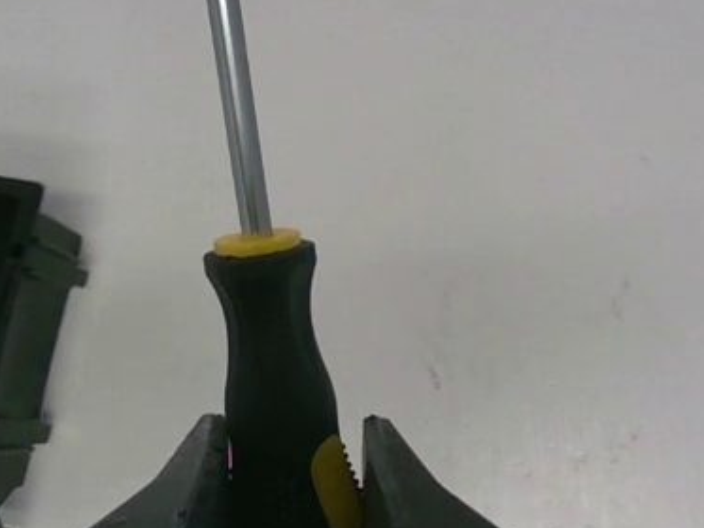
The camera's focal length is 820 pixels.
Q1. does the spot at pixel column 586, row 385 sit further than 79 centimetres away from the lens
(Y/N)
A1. N.

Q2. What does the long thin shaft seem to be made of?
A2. Shiny metal

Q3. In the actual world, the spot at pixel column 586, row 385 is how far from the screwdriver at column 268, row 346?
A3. Approximately 33.3 centimetres.

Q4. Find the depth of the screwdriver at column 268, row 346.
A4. Approximately 12.5 centimetres.

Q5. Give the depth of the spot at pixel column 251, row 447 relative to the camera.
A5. Approximately 12.4 centimetres.

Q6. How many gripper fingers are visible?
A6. There are two gripper fingers.

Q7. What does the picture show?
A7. A screwdriver with a black and yellow handle is seen against a pale, scuffed surface, with a dark object at the left edge.

